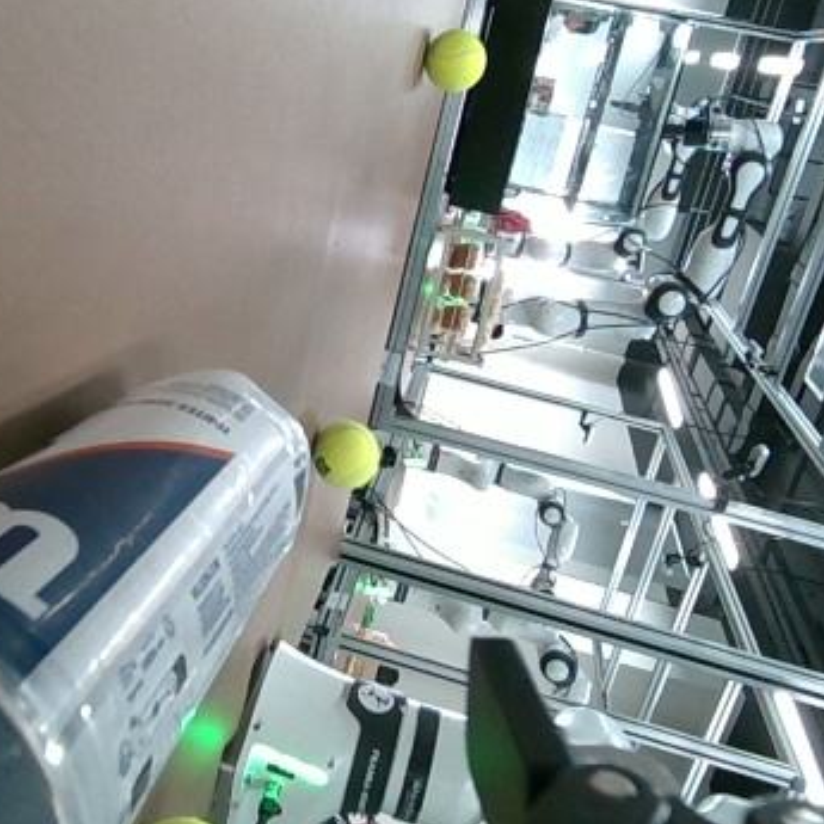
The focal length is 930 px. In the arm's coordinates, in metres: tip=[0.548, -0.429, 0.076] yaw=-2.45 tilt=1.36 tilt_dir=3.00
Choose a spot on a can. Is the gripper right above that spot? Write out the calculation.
Can: at (56, 598)
Spot straight below the gripper: (136, 668)
Gap right in the picture ≈ 0.002 m
Gap up in the picture ≈ 0.018 m
Picture right, in the arm's axes = (cos(yaw), sin(yaw)) = (cos(-2.45), sin(-2.45)) = (-0.770, -0.638)
Picture up, in the arm's axes = (-sin(yaw), cos(yaw)) = (0.638, -0.770)
Move = gap right * picture right + gap up * picture up = 0.002 * (-0.770, -0.638) + 0.018 * (0.638, -0.770) = (0.010, -0.015) m
Goal = tip + move = (0.548, -0.429) + (0.010, -0.015) = (0.558, -0.444) m
Length of the move = sqrt(0.010^2 + (-0.015)^2) = 0.018 m
Lined up (within 0.02 m)? 0.018 < 0.02, so yes
